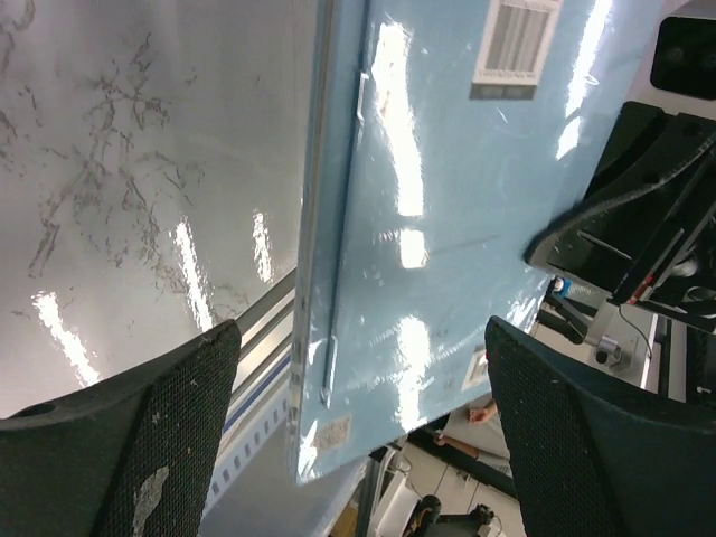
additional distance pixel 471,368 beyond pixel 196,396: 0.12 meters.
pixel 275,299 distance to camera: 0.28 meters.
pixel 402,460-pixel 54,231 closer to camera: Pixel 54,231.
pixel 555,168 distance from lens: 0.18 meters.
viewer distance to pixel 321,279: 0.13 meters.
